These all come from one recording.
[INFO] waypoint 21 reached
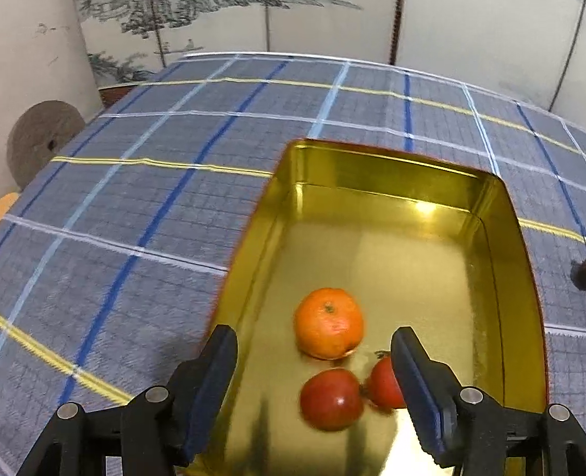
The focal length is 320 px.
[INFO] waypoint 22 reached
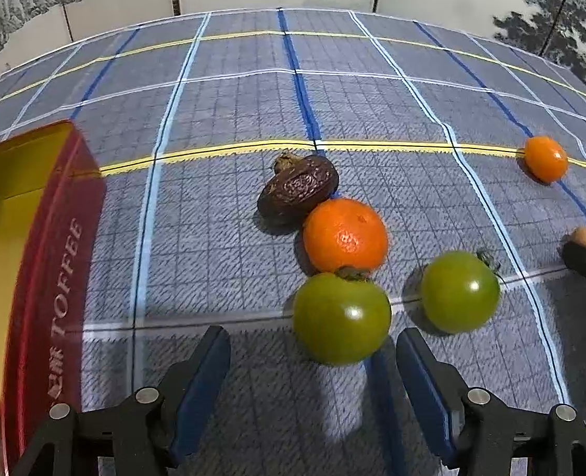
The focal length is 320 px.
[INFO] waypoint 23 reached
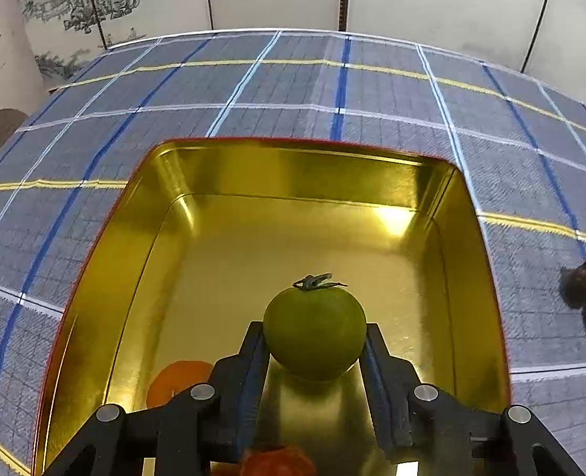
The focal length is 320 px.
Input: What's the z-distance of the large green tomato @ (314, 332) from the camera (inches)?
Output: Approx. 4 inches
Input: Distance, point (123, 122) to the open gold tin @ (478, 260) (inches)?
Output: Approx. 13 inches
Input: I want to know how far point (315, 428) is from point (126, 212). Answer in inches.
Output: Approx. 6 inches
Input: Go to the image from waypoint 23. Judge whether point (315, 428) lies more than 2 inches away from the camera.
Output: Yes
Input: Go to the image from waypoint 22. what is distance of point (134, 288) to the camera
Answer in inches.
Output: Approx. 6 inches
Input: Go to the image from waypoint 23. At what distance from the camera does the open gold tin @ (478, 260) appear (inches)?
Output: Approx. 5 inches
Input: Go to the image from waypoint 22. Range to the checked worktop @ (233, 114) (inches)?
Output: Approx. 9 inches
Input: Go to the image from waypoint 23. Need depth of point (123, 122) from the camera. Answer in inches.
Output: Approx. 11 inches
